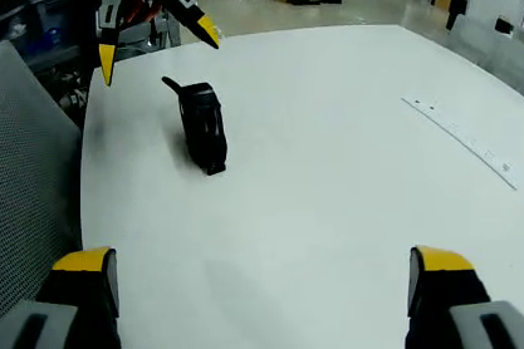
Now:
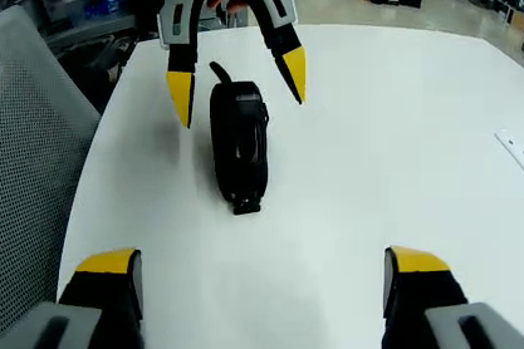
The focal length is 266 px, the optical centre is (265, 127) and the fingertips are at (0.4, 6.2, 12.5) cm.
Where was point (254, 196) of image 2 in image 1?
[220, 160]
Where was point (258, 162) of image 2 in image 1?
[219, 135]
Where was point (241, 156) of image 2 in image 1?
[209, 130]
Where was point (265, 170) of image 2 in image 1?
[224, 140]
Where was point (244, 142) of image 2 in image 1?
[209, 120]
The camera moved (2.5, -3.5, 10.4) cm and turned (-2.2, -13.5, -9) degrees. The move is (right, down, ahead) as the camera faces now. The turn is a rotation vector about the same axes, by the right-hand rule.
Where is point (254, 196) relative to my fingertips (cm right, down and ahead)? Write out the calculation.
Same point in image 1: (220, 160)
Lens distortion: small
Without the rotation = (220, 160) rotated by (2.2, 13.5, 9) degrees = (279, 147)
Parallax in y = 147 - 196 = -49 px
Pixels from centre = 147 - 127 = 20 px
Depth = (focal length * move down - pixels from centre * move ahead) / parallax = (266 * (-3.5) - 20 * 10.4) / (-49) = (-931 - 208) / (-49) = -1139 / (-49) = 23.2 cm
Right of the camera ≈ -0.9 cm
Down from the camera ≈ 6.3 cm
Offset = (right, down, depth) - fingertips = (-0.9, 6.3, 23.2) - (0.4, 6.2, 12.5) = (-1.3, 0.1, 10.7) cm
Would closing now pinch that exact spot? no
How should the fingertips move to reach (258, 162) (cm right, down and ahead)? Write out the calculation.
Same point in image 1: (219, 135)
Lens distortion: small
Without the rotation = (219, 135) rotated by (2.2, 13.5, 9) degrees = (282, 122)
Parallax in y = 122 - 162 = -40 px
Pixels from centre = 122 - 127 = -5 px
Depth = (focal length * move down - pixels from centre * move ahead) / parallax = (266 * (-3.5) - (-5) * 10.4) / (-40) = (-931 - (-52)) / (-40) = -879 / (-40) = 22.0 cm
Right of the camera = (x - centre x) * depth / focal length = (258 - 265) * 22.0 / 266 = -0.6 cm
Down from the camera = (y - centre y) * depth / focal length = (162 - 127) * 22.0 / 266 = 2.9 cm
Offset = (right, down, depth) - fingertips = (-0.6, 2.9, 22.0) - (0.4, 6.2, 12.5) = (-1.0, -3.3, 9.5) cm
Would closing now pinch that exact spot? no
